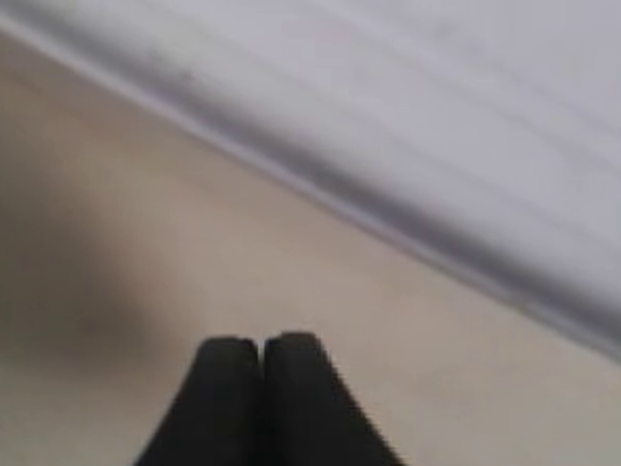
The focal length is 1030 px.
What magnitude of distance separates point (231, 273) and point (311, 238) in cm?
1.3

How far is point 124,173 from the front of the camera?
14.8 cm

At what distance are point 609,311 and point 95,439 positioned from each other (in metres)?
0.07

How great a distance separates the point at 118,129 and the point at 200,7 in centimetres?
2.1

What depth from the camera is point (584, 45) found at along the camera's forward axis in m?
0.16

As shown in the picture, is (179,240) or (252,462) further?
(179,240)

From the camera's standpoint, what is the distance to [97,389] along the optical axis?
144mm

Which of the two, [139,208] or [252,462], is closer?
[252,462]

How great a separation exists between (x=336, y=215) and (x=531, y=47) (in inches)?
1.51

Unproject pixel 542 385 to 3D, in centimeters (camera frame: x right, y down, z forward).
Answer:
(3.3, 2.1, 15.4)

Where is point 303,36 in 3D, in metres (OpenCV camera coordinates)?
(-0.001, -0.028, 0.148)

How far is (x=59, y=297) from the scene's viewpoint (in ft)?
0.48

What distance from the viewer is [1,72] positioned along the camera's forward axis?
14.7 centimetres

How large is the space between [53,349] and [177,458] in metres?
0.06

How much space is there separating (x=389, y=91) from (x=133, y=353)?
0.05 meters

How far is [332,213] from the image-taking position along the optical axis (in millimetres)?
151

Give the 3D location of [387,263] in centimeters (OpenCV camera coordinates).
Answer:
(1.1, 0.4, 15.2)

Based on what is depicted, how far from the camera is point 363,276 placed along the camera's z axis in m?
0.15

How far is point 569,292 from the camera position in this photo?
15.3 cm

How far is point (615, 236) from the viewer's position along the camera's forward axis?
0.506 feet
